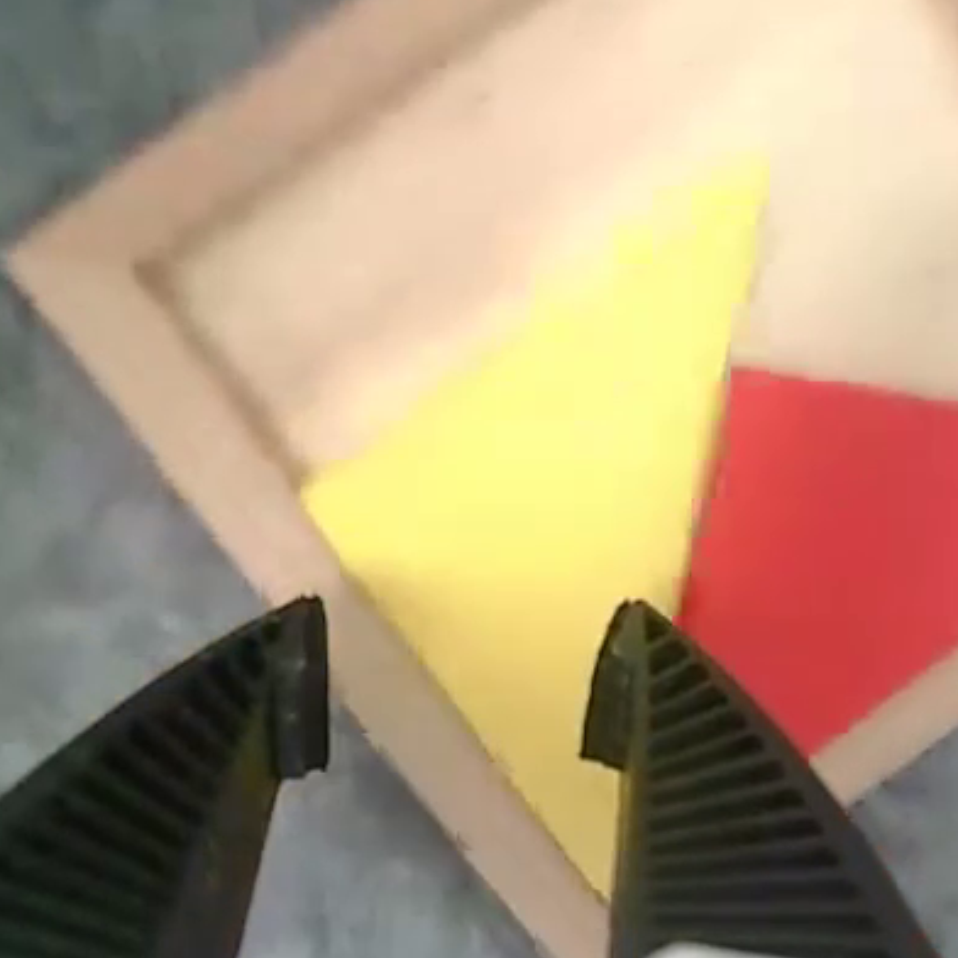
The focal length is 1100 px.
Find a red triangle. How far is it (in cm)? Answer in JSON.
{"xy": [881, 521], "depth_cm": 14.9}
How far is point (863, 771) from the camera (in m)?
0.154
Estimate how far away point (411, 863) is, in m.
0.150
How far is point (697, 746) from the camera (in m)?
0.103
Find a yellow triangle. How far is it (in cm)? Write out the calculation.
Pixel: (521, 507)
Edge pixels: (363, 453), (691, 531)
Span in pixels = √((691 - 363)² + (531 - 453)²) = 337 px
Physical span ≈ 4.5 cm
Distance from the camera = focal length · physical span / span in pixels = 1100 · 4.5 / 337 = 14.7 cm
